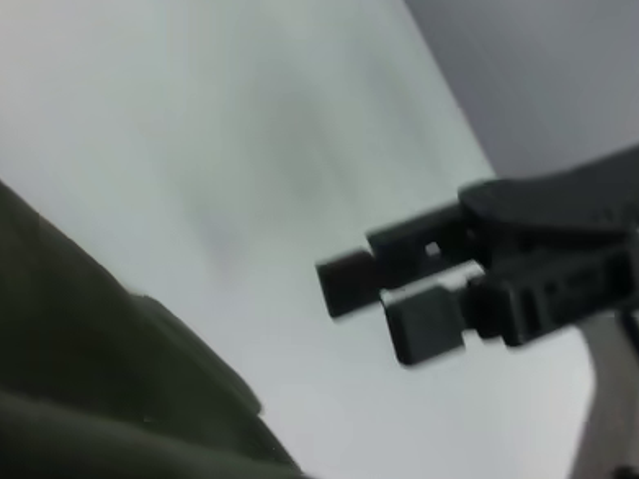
<question>how far away is point 72,193 from the camera in this shot
Answer in millimetres.</question>
<answer>About 340 mm</answer>
<question>What is the true 3D distance from point 481,20 to point 450,131? Answer in millimetres.</question>
<answer>About 83 mm</answer>
<question>Of point 481,20 and point 329,25, is the latter farther from the camera? Answer yes or no.</question>
<answer>No</answer>
<question>When you look at this photo, can you tell me which of the two, point 216,252 or point 507,8, is positioned farther away from the camera that took it?</question>
<answer>Point 507,8</answer>
